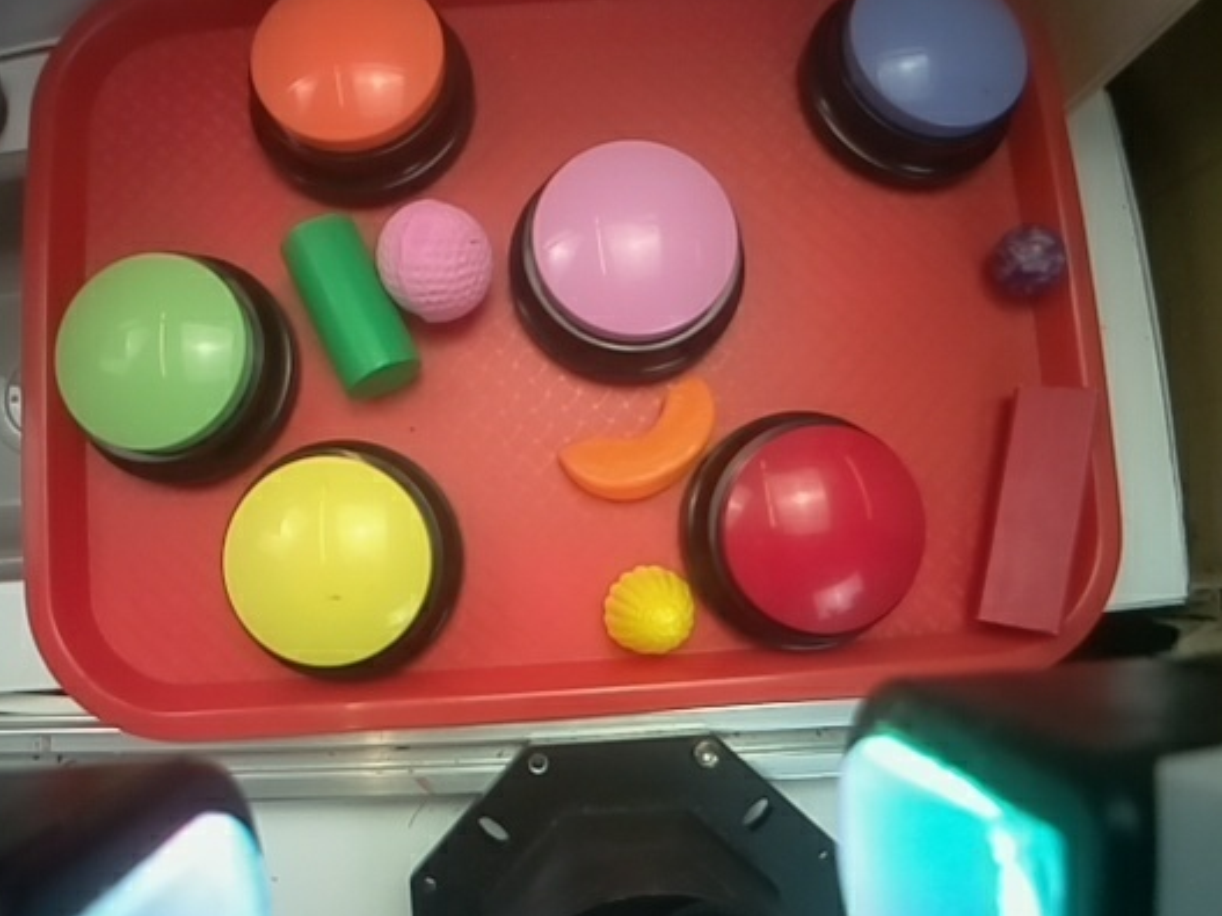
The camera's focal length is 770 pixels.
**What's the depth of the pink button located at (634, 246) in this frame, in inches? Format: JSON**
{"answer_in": 10.2}

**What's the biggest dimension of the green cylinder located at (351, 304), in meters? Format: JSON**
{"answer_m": 0.065}

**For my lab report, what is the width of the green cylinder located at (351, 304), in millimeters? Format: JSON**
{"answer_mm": 27}

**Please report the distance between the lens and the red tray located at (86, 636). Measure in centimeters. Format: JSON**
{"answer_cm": 27.7}

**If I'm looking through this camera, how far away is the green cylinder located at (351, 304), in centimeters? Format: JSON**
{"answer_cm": 26.1}

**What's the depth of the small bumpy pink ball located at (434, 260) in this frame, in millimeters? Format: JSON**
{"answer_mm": 256}

